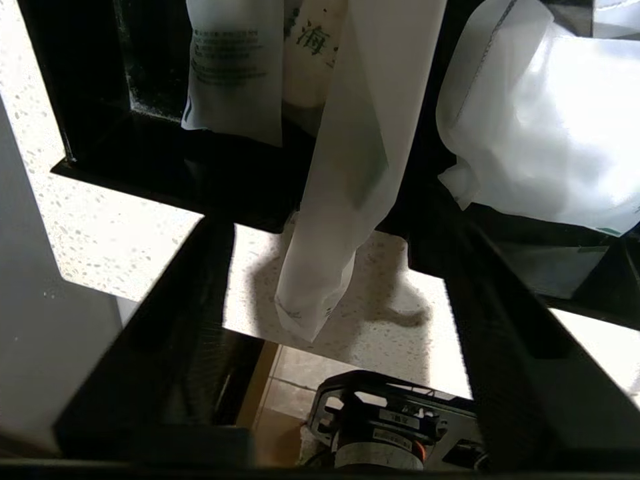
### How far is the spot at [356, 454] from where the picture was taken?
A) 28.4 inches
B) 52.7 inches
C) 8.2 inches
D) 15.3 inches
D)

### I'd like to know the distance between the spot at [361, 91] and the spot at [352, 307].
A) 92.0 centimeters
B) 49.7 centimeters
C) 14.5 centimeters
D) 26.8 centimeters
C)

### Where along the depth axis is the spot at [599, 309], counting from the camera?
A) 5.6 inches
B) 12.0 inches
A)

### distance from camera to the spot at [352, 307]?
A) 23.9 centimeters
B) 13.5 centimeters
A)

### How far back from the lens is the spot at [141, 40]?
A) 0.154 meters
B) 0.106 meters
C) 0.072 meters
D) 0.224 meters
A)

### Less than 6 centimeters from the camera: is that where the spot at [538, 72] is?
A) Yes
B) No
B)

